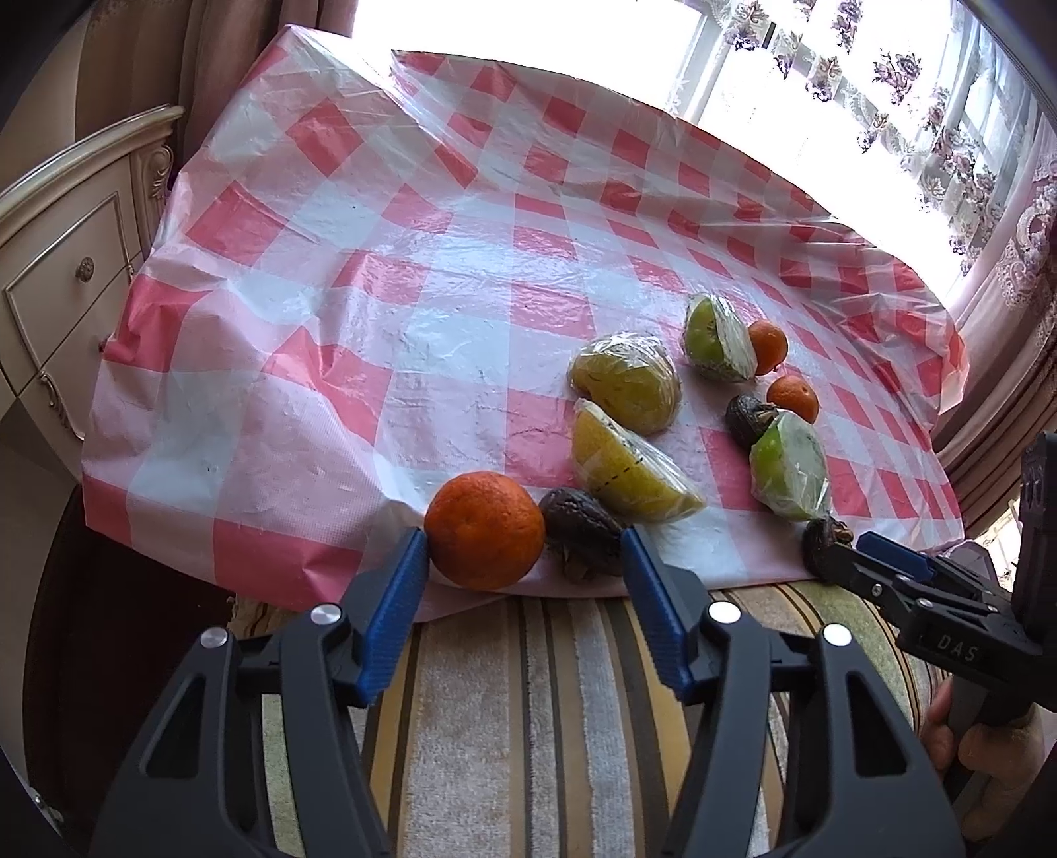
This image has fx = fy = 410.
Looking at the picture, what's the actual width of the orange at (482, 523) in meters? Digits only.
0.037
